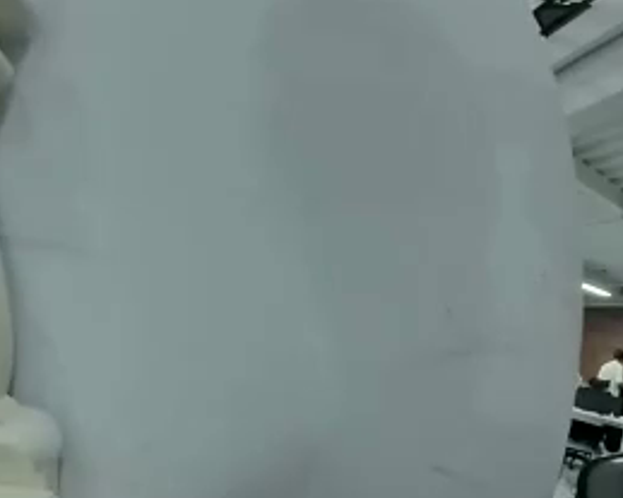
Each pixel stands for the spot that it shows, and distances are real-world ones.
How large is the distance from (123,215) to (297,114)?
0.448 feet

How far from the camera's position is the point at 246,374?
21.2 centimetres

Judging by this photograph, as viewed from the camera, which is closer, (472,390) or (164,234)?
(164,234)

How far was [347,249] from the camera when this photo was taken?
258mm

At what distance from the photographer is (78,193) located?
196mm

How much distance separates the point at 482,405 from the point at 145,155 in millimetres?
303

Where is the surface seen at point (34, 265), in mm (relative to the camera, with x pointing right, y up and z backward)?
(-157, 0, -174)

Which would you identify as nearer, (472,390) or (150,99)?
(150,99)

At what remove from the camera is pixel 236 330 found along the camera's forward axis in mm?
216

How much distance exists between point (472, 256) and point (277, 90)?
0.605 ft

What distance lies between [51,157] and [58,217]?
0.04 metres

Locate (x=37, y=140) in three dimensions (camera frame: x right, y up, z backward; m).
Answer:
(-0.160, 0.082, -0.192)

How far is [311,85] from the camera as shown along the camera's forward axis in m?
0.28

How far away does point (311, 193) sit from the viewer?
25.7 cm

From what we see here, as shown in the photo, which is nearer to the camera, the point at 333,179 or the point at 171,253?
the point at 171,253

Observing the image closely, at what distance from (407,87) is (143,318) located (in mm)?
269

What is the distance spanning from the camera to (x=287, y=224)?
9.63 inches

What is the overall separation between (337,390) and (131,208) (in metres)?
0.17

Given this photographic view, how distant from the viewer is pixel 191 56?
24.8 centimetres

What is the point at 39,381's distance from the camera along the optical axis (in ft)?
0.52

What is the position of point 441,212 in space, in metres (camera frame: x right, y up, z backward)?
(0.097, 0.029, -0.299)
